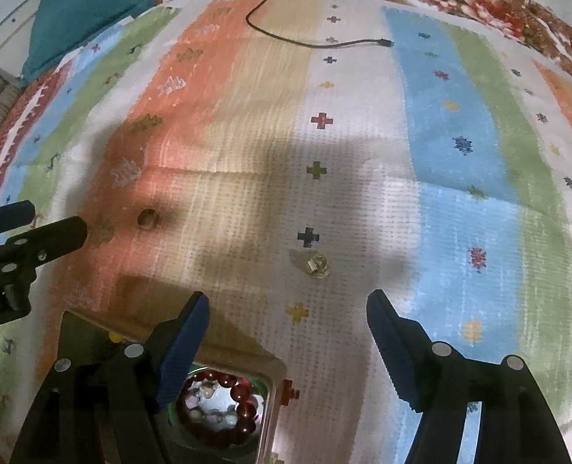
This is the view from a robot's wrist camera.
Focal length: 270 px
- How far back from the lens is the point at (492, 99)? I need it in mm.
- 246 mm.
- Need depth of the point at (209, 198) from the camera. I need it in mm.
- 221 mm.
- Tell which is farther away: the point at (227, 189) or the point at (221, 78).
- The point at (221, 78).
- How far does the camera sit from the point at (338, 187)? I need it in mm.
- 211 mm.
- The point at (491, 124) is how far from the camera? I need it in mm.
- 229 mm.
- From the point at (241, 121), how far is the point at (338, 187)? I need it in mm.
- 116 mm.
- Can you tell how far the point at (241, 121) is from the camera? I need it in mm.
- 246 mm.
